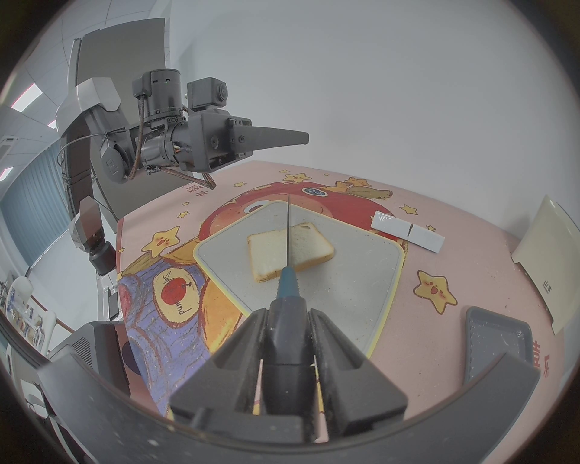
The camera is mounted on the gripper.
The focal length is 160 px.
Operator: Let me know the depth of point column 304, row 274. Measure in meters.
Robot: 0.18
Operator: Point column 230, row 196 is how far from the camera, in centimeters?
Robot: 37
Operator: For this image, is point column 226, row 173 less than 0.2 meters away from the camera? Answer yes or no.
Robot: No
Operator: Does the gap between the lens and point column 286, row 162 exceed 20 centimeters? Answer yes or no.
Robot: Yes
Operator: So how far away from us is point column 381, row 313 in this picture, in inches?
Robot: 5
